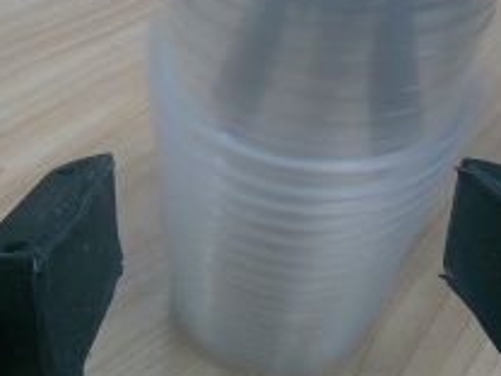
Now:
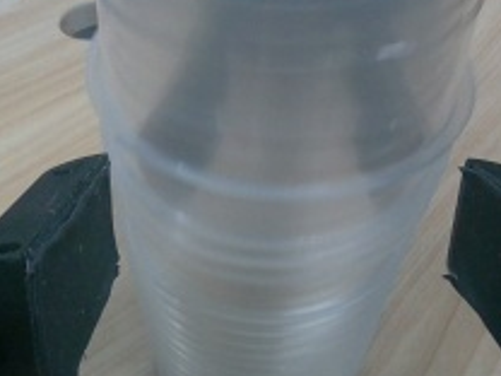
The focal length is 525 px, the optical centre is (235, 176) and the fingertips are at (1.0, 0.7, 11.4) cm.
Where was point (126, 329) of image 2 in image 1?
[146, 265]
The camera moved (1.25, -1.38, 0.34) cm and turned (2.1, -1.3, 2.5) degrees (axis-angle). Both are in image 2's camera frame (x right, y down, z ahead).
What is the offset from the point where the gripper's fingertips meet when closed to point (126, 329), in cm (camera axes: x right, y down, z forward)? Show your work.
In image 1: (146, 265)
Lens distortion: small
With the camera's turn undone = (146, 265) rotated by (-2.1, 1.3, -2.5) degrees = (162, 288)
Disparity in y = 288 - 329 = -41 px
Pixels from centre = 288 - 176 = 112 px
Depth = (focal length * move down - pixels from centre * move ahead) / disparity = (525 * (-1.38) - 112 * 0.34) / (-41) = (-724.5 - 38.08) / (-41) = -762.58 / (-41) = 18.6 cm
Right of the camera = (x - centre x) * depth / focal length = (126 - 235) * 18.6 / 525 = -3.9 cm
Down from the camera = (y - centre y) * depth / focal length = (329 - 176) * 18.6 / 525 = 5.4 cm
From the fingertips = (right, down, depth) - fingertips = (-3.9, 5.4, 18.6) - (1.0, 0.7, 11.4) = (-4.9, 4.7, 7.2) cm
If I closed now, would that point be between the fingertips? no
